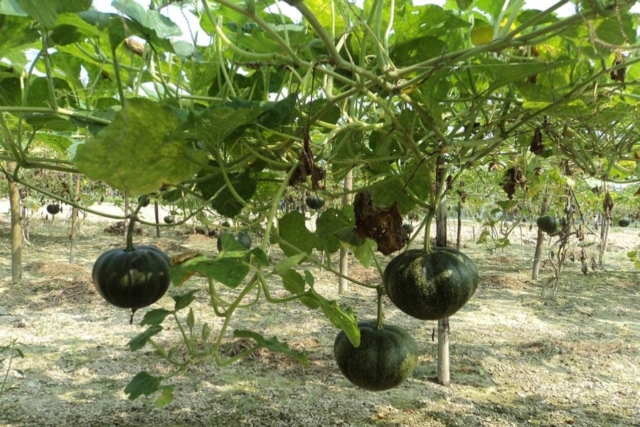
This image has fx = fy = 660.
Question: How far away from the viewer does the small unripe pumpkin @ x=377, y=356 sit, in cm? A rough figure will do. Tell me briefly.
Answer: The z-distance from the camera to the small unripe pumpkin @ x=377, y=356 is 137 cm.

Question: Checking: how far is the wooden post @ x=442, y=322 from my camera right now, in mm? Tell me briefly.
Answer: The estimated depth of the wooden post @ x=442, y=322 from the camera is 2919 mm.

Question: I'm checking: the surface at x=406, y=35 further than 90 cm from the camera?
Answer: Yes

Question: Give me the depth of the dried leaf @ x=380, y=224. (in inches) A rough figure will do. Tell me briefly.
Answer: The dried leaf @ x=380, y=224 sits 51 in from the camera.

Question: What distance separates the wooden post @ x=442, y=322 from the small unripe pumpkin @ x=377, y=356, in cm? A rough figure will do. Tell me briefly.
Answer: From the wooden post @ x=442, y=322 to the small unripe pumpkin @ x=377, y=356 it is 162 cm.

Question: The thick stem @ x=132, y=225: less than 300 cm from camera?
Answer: Yes

